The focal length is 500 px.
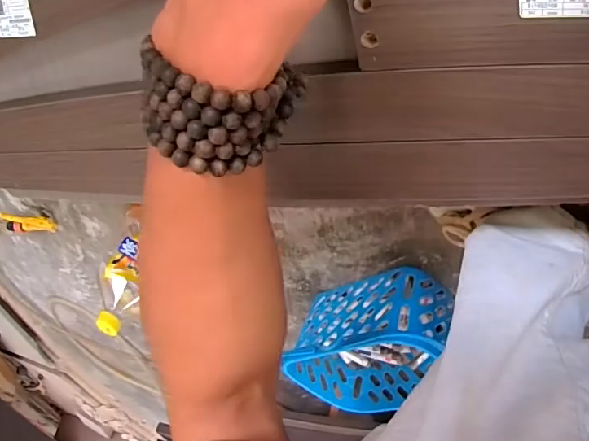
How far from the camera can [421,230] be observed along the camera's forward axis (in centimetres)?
58.0

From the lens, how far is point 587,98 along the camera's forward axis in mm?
246

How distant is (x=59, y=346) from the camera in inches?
54.63

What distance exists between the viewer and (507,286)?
316 mm

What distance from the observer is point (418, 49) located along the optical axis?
0.869 ft

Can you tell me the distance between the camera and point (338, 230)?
0.622 m

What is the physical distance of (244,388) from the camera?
0.969 ft

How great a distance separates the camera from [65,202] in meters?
0.818
